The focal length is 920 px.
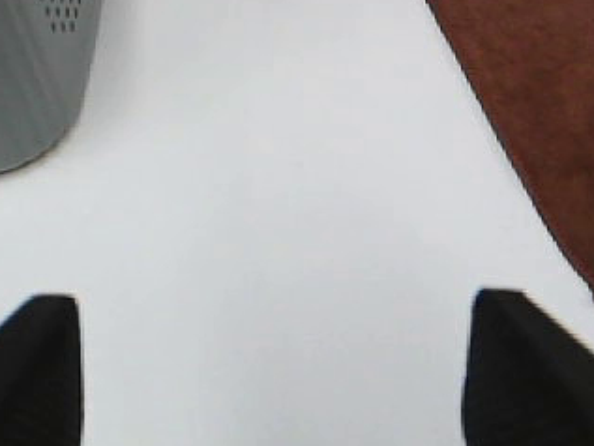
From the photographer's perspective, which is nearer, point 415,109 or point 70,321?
point 70,321

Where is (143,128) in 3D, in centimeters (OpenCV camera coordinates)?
(-7.9, -4.8, 47.1)

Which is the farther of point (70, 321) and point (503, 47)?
point (503, 47)

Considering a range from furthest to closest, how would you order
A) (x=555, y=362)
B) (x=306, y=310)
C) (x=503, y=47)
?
1. (x=503, y=47)
2. (x=306, y=310)
3. (x=555, y=362)

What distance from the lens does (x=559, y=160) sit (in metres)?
0.43

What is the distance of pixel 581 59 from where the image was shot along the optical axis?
467mm

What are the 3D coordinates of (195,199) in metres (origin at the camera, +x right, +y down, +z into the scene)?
(-0.049, -0.011, 0.444)

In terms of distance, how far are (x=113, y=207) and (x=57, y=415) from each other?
342mm

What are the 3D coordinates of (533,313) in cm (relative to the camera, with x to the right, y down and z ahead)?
(2.8, 1.0, 11.2)

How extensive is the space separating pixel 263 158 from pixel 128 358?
11.7 cm

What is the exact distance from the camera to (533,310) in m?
0.11

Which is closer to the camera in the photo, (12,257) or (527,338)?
(527,338)

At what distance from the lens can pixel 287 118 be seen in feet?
1.53

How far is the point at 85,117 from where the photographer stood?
479 millimetres

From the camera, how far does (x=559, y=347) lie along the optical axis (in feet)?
0.34

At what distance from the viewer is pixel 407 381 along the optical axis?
38.6 centimetres

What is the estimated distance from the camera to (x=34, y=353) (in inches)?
3.93

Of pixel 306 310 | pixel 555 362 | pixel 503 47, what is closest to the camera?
pixel 555 362

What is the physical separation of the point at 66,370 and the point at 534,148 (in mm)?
359

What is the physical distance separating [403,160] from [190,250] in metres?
0.11

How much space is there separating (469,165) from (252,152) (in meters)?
0.10

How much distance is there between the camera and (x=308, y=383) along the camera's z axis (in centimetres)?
38.9

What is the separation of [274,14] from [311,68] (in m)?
0.05
